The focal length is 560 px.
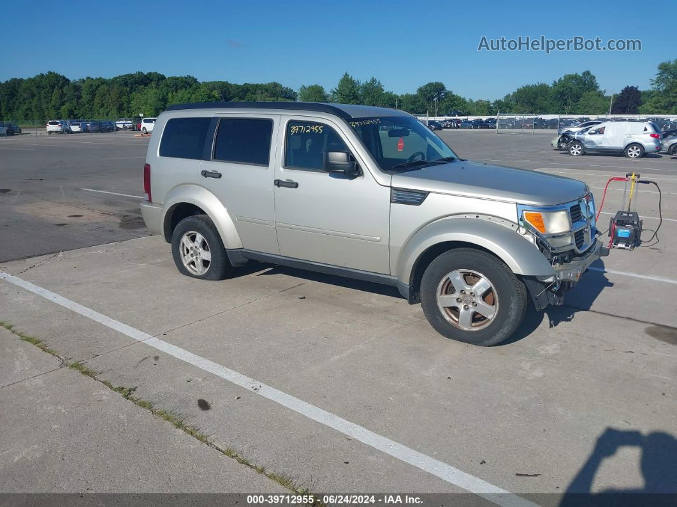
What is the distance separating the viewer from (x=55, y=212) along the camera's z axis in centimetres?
1118

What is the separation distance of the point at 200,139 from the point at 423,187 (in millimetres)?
2876

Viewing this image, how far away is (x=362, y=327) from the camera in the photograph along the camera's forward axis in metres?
5.22

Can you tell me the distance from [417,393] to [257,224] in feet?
8.97

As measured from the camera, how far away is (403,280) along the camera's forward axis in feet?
16.6

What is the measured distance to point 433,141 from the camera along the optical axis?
20.3 ft

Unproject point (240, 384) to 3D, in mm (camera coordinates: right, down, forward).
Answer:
(-728, 970, 4133)

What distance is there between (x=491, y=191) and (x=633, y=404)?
1.91m

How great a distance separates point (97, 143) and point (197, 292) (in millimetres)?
38268

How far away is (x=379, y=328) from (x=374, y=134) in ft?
6.25

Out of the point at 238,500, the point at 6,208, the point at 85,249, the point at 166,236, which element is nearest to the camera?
the point at 238,500

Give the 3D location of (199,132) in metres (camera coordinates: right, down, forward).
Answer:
(-1.59, -1.39, 6.43)

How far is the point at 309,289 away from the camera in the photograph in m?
6.36

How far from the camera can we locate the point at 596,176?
17.5 m

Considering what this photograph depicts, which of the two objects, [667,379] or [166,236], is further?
[166,236]

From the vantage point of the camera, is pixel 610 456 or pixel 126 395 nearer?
pixel 610 456

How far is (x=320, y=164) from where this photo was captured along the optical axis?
18.0 feet

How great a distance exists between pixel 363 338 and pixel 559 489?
88.0 inches

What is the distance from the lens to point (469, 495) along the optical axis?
2973mm

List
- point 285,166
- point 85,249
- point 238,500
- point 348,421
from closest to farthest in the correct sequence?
1. point 238,500
2. point 348,421
3. point 285,166
4. point 85,249

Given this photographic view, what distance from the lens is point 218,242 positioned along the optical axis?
20.7 feet

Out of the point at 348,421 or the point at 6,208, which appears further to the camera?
the point at 6,208

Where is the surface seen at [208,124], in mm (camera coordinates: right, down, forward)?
(-1475, -1472, 6359)
